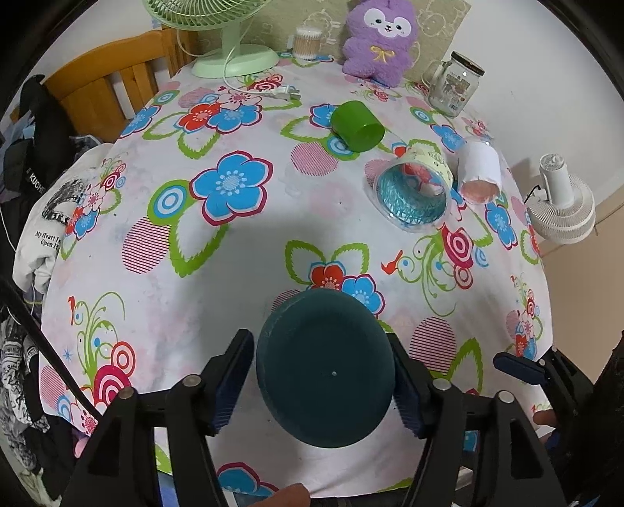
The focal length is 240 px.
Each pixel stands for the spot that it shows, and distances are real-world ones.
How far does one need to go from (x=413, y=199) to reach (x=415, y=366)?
21.3cm

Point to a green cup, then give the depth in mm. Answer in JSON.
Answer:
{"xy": [357, 126], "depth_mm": 222}

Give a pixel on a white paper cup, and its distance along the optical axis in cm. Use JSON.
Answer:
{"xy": [480, 172], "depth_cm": 22.2}

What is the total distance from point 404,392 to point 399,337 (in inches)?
4.82

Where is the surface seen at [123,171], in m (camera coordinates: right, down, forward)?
(-0.235, -0.125, 0.205)

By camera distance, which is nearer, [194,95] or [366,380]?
[366,380]

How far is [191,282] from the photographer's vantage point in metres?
0.182

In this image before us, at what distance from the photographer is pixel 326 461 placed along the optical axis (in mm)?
150

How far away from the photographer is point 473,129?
1.204ft

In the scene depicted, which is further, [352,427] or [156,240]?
[156,240]

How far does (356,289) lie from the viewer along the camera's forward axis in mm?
202

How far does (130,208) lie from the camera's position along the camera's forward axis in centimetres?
19.2

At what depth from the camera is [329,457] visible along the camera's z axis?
15.1 cm

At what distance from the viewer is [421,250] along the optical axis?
0.745 ft

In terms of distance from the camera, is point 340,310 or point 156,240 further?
point 156,240

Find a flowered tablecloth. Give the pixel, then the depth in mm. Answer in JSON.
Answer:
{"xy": [242, 187], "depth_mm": 219}

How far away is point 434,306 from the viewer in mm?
209

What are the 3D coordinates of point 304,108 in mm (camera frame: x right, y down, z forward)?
(-14, -230, 278)

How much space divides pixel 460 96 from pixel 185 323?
0.548 meters

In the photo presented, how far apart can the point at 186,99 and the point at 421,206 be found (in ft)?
1.230

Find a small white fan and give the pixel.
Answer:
[562,207]
